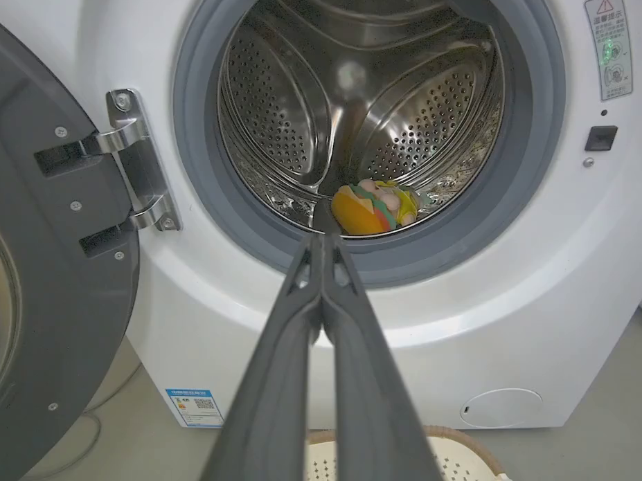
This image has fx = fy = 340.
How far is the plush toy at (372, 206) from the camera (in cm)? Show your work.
Real size ≈ 16.2 cm
Endpoints: (331, 206), (418, 206)
Size in pixels = 418 - 331 = 87 px
Distance = focal length × real size / size in pixels = 340 × 16.2 / 87 = 63.3 cm
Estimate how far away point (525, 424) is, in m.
0.504
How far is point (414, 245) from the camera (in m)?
0.406
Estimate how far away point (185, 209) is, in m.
0.348
